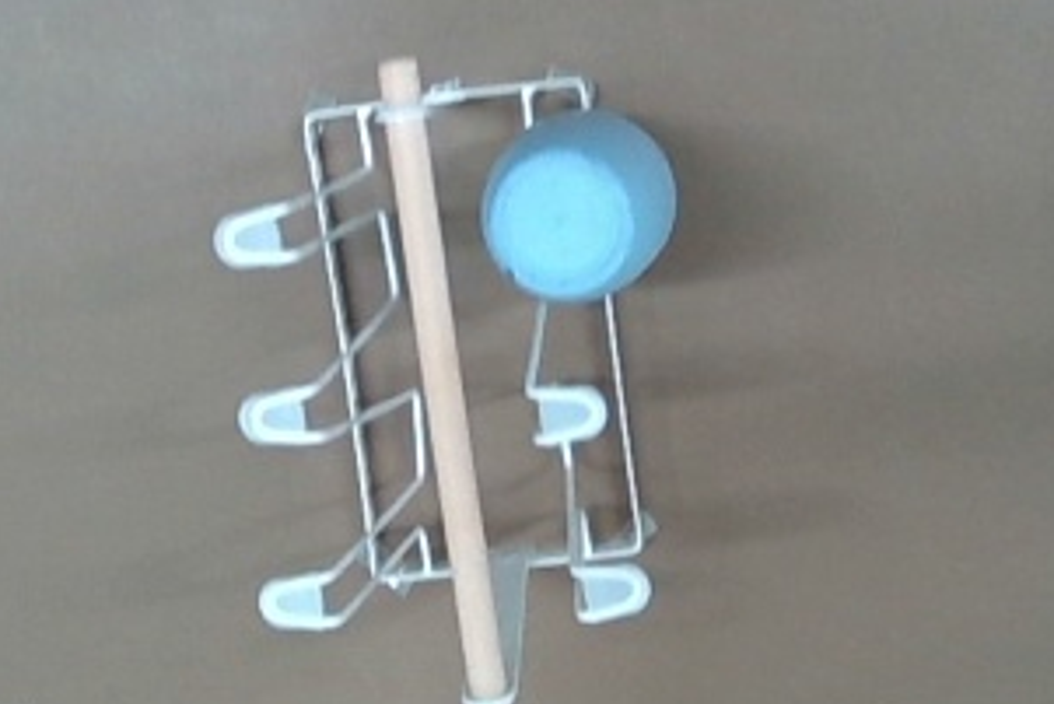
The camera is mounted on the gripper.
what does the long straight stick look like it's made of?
Light-coloured wood

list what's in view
Wire rack, blue cup, wooden stick

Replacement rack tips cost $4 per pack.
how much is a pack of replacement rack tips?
$4 per pack

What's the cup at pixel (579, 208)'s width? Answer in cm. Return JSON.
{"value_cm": 7.7}

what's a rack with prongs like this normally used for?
It holds cups or glasses, often so they can drain and dry.

